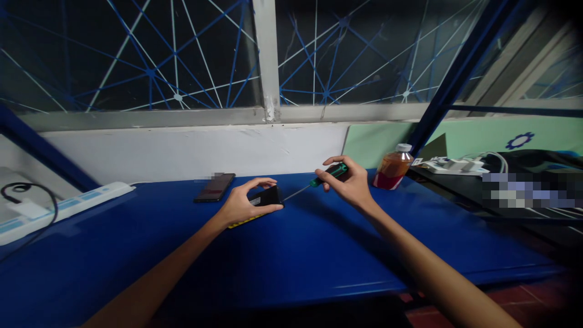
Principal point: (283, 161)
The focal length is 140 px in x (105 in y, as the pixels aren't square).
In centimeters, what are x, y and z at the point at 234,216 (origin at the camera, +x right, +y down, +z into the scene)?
(-8.3, 12.4, 23.8)

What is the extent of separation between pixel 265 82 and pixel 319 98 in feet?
0.667

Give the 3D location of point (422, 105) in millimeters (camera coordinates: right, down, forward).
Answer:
(543, -286, 547)

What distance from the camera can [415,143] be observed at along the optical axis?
49.2cm

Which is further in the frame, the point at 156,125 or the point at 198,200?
the point at 156,125

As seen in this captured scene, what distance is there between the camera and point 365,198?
23.2cm

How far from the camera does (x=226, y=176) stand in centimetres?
52.0

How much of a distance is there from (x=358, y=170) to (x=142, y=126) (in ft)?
2.168

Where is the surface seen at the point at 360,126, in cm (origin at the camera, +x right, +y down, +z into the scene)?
(24.7, -14.6, 45.2)

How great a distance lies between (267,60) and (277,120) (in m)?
0.208

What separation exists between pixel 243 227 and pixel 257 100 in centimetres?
47.2

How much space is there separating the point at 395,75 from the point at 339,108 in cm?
21.7

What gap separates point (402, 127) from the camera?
1.546ft

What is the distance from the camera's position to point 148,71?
0.380 m

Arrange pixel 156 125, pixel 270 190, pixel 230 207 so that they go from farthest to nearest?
pixel 156 125 → pixel 270 190 → pixel 230 207

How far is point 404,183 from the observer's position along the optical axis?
606mm

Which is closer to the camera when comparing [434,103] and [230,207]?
[230,207]

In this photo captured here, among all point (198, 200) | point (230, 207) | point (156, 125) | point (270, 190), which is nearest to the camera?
point (230, 207)

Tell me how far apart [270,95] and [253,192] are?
1.247ft

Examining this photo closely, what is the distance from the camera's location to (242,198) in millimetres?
256

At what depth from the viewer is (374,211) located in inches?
8.87

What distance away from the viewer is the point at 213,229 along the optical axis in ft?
0.763
